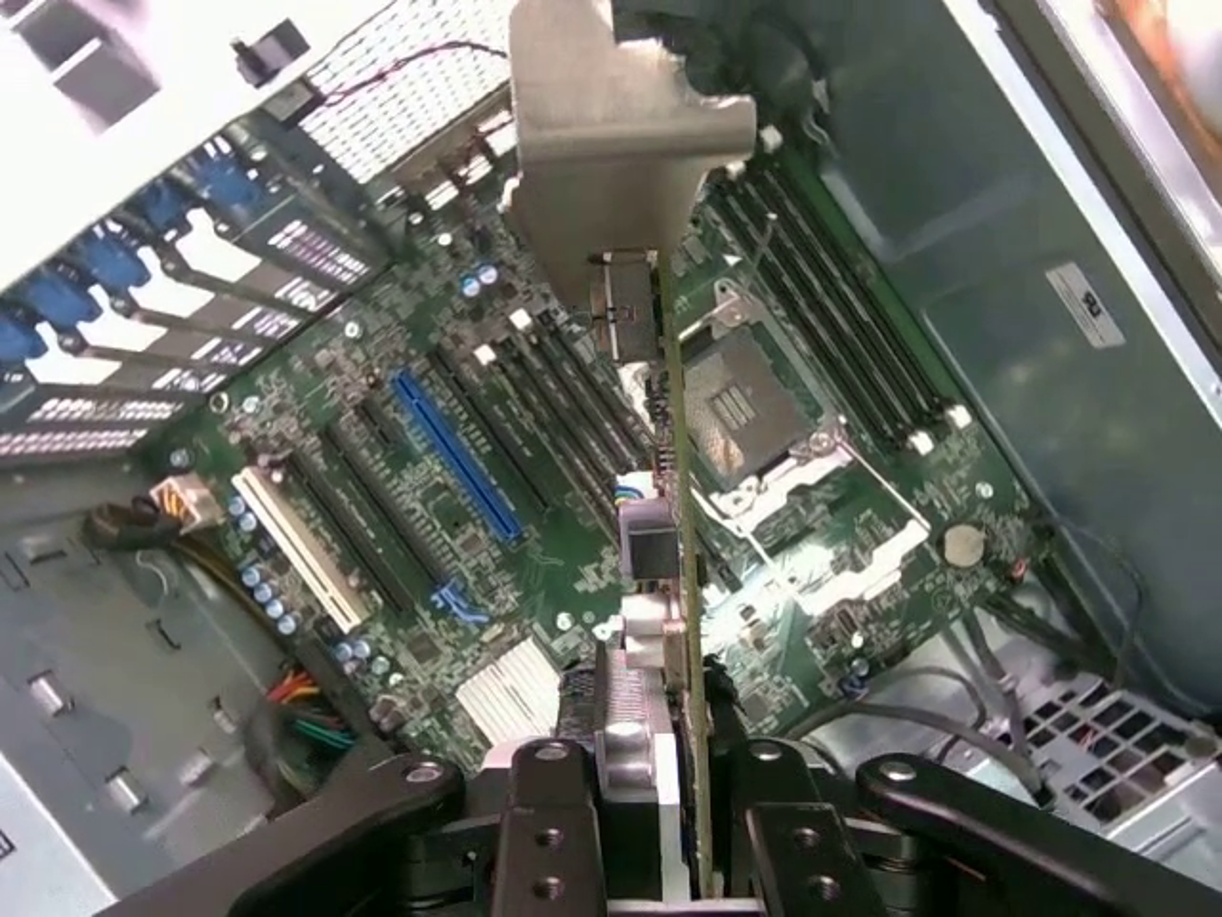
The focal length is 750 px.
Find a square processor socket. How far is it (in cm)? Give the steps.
Position in the image: (745, 419)
Opposite edges: (699, 353), (772, 463)
Apparent span = √((772 - 699)² + (463 - 353)²) = 132 px
True span ≈ 6.0 cm
Depth = focal length × true span / apparent span = 750 × 6.0 / 132 = 34.1 cm
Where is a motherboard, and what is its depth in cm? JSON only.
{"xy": [426, 469], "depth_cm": 34.4}
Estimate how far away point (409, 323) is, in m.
0.341
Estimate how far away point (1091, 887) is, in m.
0.078
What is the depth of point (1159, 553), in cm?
28.2
